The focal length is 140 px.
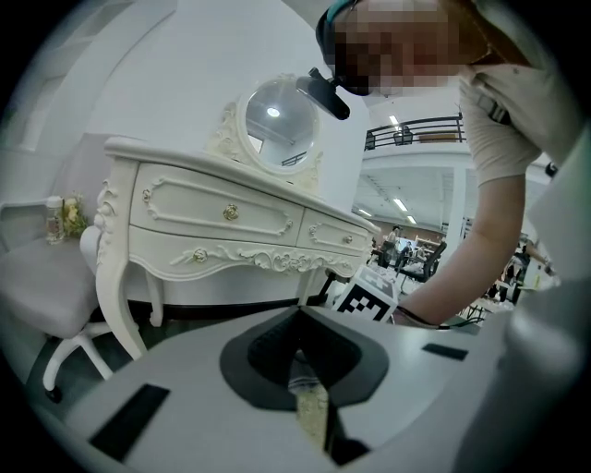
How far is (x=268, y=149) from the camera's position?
2.239 feet

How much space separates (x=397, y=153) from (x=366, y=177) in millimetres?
1409

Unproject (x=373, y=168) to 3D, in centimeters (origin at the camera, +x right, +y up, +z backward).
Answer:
(182.8, 153.9, -276.2)

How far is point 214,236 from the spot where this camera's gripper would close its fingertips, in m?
0.23

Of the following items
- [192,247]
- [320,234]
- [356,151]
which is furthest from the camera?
[356,151]

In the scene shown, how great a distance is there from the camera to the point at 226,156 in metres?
0.55

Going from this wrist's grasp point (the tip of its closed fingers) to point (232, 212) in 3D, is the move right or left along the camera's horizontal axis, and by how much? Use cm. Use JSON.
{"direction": "left", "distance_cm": 12.6}

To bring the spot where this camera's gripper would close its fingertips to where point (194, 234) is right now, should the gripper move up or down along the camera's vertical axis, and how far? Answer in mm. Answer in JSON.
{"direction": "up", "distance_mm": 56}

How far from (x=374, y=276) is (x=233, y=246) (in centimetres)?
27.4

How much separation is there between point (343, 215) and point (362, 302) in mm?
357

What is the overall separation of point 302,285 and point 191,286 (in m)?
0.71

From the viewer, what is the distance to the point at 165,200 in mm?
189

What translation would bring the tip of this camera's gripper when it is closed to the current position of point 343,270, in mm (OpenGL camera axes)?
(189, -85, -420)

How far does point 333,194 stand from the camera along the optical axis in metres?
0.97

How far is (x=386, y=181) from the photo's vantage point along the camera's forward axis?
132.49 inches

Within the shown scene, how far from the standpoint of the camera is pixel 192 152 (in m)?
0.19

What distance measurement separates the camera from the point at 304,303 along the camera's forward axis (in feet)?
3.21

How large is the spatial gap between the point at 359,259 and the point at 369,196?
4757mm

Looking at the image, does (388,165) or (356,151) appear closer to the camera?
(356,151)

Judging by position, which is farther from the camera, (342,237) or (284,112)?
(284,112)

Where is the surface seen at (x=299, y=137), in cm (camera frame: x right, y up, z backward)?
(3.7, 61.7, -76.6)

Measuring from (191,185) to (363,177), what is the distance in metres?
4.33

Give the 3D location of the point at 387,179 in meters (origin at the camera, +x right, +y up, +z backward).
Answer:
(2.552, 1.528, -3.236)

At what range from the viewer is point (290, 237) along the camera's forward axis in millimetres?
386

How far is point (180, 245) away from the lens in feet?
0.72

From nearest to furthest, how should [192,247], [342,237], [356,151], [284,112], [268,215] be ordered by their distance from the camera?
[192,247] < [268,215] < [342,237] < [284,112] < [356,151]

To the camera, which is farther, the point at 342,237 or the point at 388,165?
the point at 388,165
